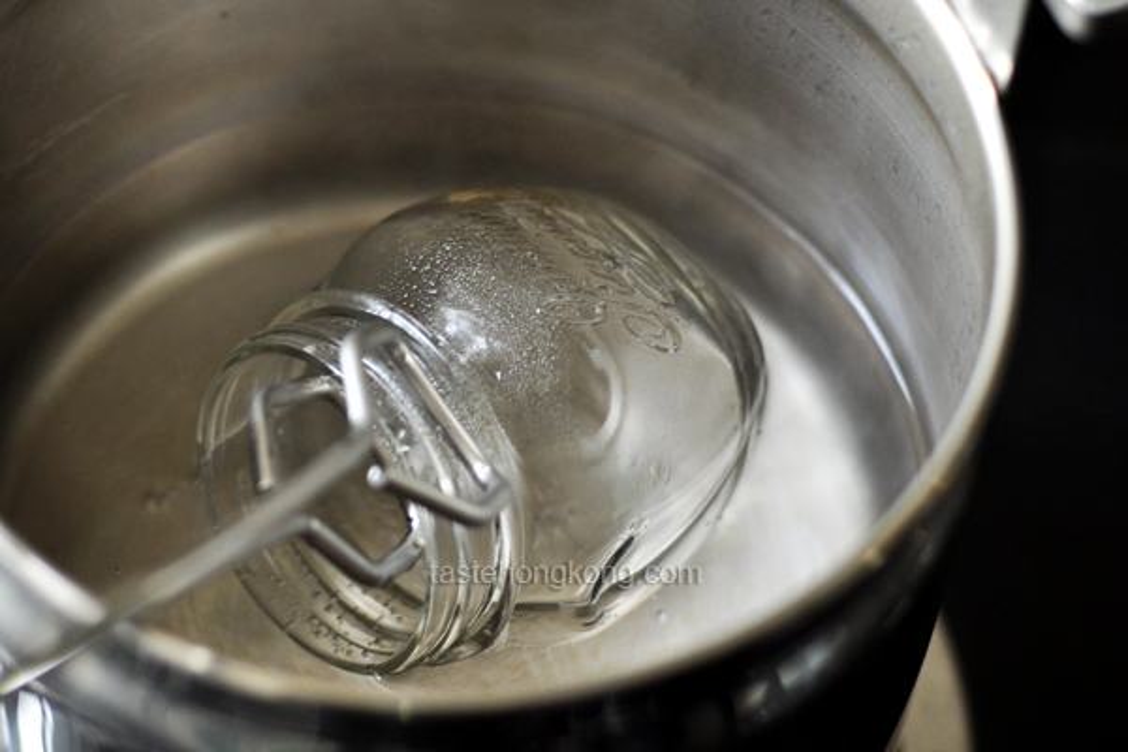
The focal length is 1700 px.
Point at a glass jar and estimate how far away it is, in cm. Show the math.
Position in the image: (487, 420)
Edge pixels: (239, 572), (736, 301)
Span in the image = sqrt((736 - 239)^2 + (572 - 301)^2) = 566 px
Actual span: about 10.5 cm
Distance = focal length * actual span / span in the image = 1700 * 10.5 / 566 = 31.5 cm
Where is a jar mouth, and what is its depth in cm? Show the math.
Position in the image: (358, 508)
Edge pixels: (279, 316), (437, 662)
Span in the image = sqrt((437 - 279)^2 + (662 - 316)^2) = 380 px
Actual span: about 7.2 cm
Distance = focal length * actual span / span in the image = 1700 * 7.2 / 380 = 32.2 cm
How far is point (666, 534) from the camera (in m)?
0.322
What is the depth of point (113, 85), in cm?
34.3
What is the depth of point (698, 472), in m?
0.320
